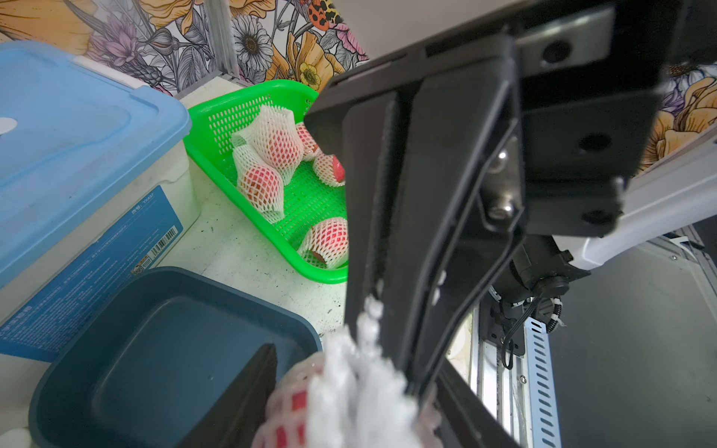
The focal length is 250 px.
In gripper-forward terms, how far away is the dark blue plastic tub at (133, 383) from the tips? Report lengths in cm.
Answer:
11.3
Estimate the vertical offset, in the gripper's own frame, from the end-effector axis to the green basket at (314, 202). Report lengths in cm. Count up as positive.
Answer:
-10.4
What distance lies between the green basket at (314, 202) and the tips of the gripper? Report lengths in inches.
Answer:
15.5
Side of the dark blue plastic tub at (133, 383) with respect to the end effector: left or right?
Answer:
left
